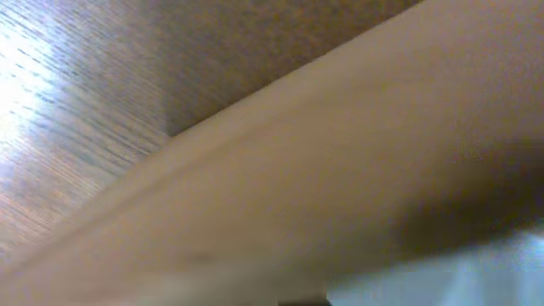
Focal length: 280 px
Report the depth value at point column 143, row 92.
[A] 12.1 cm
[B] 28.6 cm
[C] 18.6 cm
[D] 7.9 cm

[A]

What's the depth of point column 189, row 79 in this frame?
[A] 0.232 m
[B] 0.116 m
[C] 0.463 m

[B]

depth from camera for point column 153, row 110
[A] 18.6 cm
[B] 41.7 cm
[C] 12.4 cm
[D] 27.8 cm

[C]

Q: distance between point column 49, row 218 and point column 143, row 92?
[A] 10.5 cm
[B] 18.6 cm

[A]

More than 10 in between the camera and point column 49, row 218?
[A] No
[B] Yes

[A]

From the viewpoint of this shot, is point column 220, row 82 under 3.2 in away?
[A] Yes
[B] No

[B]

